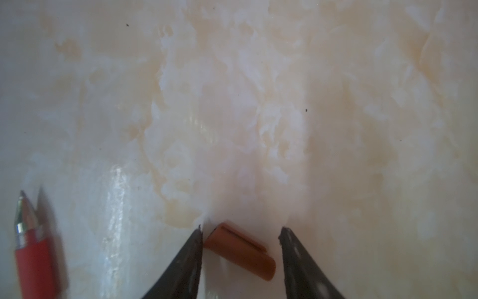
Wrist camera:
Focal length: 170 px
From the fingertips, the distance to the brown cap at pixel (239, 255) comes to 1 cm.
